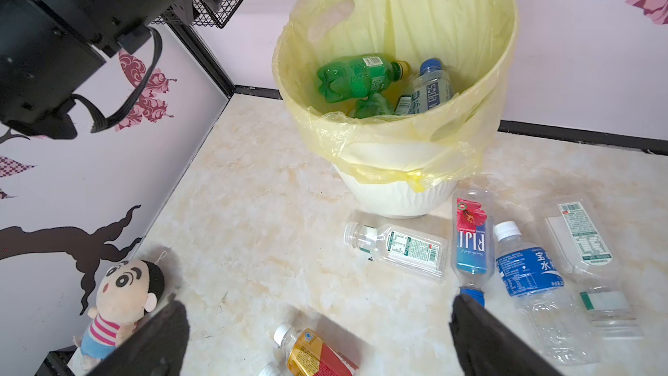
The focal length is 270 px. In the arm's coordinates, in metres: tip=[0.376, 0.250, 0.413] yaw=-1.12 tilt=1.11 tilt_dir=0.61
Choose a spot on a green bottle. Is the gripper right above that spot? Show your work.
Green bottle: pixel (358, 76)
Going straight down, the gripper lands at: (399, 348)
Offset right in the picture ≈ 0.010 m, after correcting for the viewing angle (in raw pixels, the point is left of the landing spot)
Offset up in the picture ≈ 0.324 m
Picture right, in the arm's axes = (cos(yaw), sin(yaw)) = (cos(-1.12), sin(-1.12)) = (0.436, -0.900)
Picture up, in the arm's axes = (-sin(yaw), cos(yaw)) = (0.900, 0.436)
Move = offset right × picture right + offset up × picture up = 0.010 × (0.436, -0.900) + 0.324 × (0.900, 0.436) = (0.296, 0.132) m
Target = tip + move = (0.376, 0.250) + (0.296, 0.132) = (0.672, 0.382) m
Length of the move = √(0.296² + 0.132²) = 0.324 m
Lined up (within 0.02 m)? 0.324 ≥ 0.02, so no
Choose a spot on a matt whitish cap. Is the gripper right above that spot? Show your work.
Matt whitish cap: pixel (505, 230)
Going straight down, the gripper lands at: (399, 348)
Offset right in the picture ≈ 0.178 m
Offset up in the picture ≈ 0.131 m
Picture right, in the arm's axes = (cos(yaw), sin(yaw)) = (cos(-1.12), sin(-1.12)) = (0.436, -0.900)
Picture up, in the arm's axes = (-sin(yaw), cos(yaw)) = (0.900, 0.436)
Move = offset right × picture right + offset up × picture up = 0.178 × (0.436, -0.900) + 0.131 × (0.900, 0.436) = (0.196, -0.103) m
Target = tip + move = (0.376, 0.250) + (0.196, -0.103) = (0.572, 0.147) m
Length of the move = √(0.196² + (-0.103)²) = 0.221 m
Lined up (within 0.02 m)? 0.221 ≥ 0.02, so no
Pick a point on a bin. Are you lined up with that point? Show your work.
Bin: pixel (417, 7)
Going straight down, the gripper lands at: (399, 348)
Offset right in the picture ≈ 0.111 m
Offset up in the picture ≈ 0.383 m
Picture right, in the arm's axes = (cos(yaw), sin(yaw)) = (cos(-1.12), sin(-1.12)) = (0.436, -0.900)
Picture up, in the arm's axes = (-sin(yaw), cos(yaw)) = (0.900, 0.436)
Move = offset right × picture right + offset up × picture up = 0.111 × (0.436, -0.900) + 0.383 × (0.900, 0.436) = (0.393, 0.067) m
Target = tip + move = (0.376, 0.250) + (0.393, 0.067) = (0.769, 0.317) m
Length of the move = √(0.393² + 0.067²) = 0.399 m
Lined up (within 0.02 m)? 0.399 ≥ 0.02, so no
